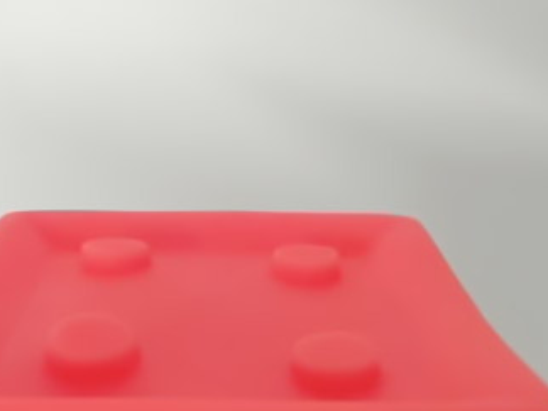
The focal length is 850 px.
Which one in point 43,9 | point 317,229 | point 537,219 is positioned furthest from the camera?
point 537,219

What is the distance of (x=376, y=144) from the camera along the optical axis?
0.753 ft

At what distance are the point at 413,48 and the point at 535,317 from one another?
0.272ft

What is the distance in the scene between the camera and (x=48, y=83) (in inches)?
8.66

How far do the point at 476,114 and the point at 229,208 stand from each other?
0.229 feet

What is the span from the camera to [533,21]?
8.82 inches

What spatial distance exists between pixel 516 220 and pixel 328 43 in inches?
2.77

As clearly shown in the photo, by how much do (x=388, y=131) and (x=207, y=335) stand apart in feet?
0.521

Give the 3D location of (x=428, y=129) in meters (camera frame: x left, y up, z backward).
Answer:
(-0.040, 0.020, -0.229)

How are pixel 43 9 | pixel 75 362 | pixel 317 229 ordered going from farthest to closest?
1. pixel 43 9
2. pixel 317 229
3. pixel 75 362

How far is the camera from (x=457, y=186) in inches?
9.19

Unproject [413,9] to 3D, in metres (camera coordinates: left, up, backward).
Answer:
(-0.035, 0.050, -0.221)

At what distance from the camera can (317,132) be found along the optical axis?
227mm

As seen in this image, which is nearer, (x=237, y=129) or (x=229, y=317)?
(x=229, y=317)

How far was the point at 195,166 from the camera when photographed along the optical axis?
0.747 feet

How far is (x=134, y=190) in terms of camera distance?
228 millimetres

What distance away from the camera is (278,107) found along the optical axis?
22.5 centimetres

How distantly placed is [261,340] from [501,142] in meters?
0.169

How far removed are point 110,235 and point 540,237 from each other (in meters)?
0.168

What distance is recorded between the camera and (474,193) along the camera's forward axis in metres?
0.234

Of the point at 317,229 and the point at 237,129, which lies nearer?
the point at 317,229

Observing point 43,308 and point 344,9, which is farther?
point 344,9

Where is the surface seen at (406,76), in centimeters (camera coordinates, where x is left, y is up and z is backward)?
(-3.4, 3.3, -22.5)
